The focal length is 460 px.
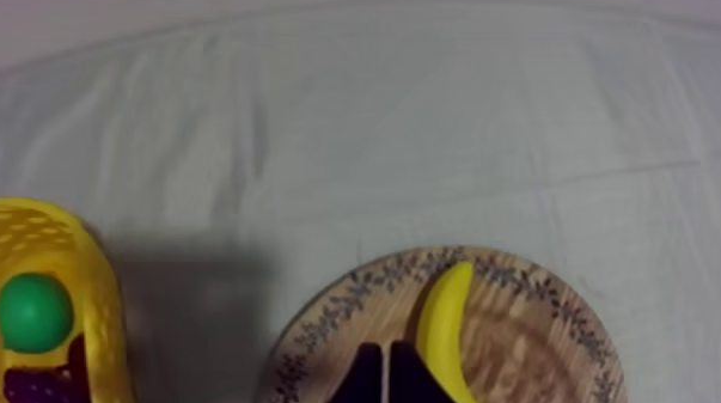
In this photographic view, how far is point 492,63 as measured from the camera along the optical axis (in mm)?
484

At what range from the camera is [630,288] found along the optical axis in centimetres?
40.5

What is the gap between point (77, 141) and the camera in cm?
40.7

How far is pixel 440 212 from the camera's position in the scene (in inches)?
16.68

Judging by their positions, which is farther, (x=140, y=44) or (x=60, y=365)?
(x=140, y=44)

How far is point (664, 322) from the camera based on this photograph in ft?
1.291

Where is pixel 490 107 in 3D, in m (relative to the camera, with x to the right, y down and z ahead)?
(0.136, -0.100, 0.466)

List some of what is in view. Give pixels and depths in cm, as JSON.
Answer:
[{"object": "basket", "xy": [105, 333], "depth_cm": 26.1}, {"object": "board", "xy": [537, 354], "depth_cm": 37.8}, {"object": "green pear", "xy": [35, 310], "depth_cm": 29.7}, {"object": "banana", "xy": [444, 339], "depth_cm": 35.8}]

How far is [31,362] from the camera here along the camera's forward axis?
1.021 ft

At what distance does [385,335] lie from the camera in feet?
1.235

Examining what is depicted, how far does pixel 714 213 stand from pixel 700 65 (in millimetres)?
225

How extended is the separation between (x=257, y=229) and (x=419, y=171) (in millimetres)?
158

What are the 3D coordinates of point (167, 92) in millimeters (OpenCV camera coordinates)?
(-196, -111, 432)

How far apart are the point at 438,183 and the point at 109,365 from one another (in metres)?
0.320

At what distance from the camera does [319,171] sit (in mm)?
423

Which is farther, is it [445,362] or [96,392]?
[445,362]

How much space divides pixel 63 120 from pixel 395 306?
38.8 centimetres

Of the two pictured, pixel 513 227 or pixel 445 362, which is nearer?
pixel 445 362
